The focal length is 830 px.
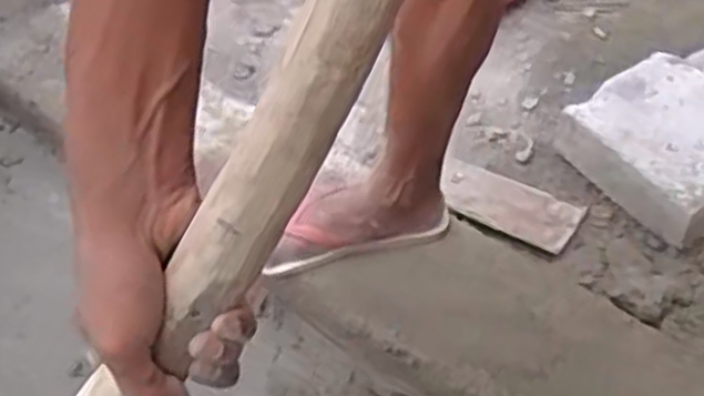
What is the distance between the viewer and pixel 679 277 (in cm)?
105.4

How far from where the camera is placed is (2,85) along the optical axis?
4.087 ft

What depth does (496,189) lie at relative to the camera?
1168 millimetres

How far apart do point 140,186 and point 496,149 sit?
0.923m

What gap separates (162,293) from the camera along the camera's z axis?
1.253 ft

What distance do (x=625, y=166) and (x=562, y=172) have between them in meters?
0.109

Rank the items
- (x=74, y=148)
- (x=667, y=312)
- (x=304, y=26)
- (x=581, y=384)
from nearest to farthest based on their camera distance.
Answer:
(x=304, y=26)
(x=74, y=148)
(x=581, y=384)
(x=667, y=312)

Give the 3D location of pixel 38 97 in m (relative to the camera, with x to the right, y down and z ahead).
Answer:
(-0.467, -0.150, 1.240)

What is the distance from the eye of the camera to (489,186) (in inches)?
46.10

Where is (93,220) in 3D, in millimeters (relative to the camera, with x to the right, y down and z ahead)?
(-115, 10, 368)

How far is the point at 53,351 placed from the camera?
101.6cm

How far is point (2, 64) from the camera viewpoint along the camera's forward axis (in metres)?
1.265

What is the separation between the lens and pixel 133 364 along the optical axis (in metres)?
0.382

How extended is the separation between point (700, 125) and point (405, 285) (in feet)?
1.545

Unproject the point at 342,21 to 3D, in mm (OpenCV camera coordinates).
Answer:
(-4, -65, 310)

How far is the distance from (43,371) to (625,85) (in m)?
0.856

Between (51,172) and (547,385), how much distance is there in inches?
30.32

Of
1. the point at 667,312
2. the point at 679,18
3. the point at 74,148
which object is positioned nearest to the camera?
the point at 74,148

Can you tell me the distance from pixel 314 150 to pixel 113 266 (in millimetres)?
107

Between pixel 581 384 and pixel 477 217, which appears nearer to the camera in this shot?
pixel 581 384

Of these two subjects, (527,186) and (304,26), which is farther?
(527,186)

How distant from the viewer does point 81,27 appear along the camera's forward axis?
0.368m

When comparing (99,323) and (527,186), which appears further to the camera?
(527,186)
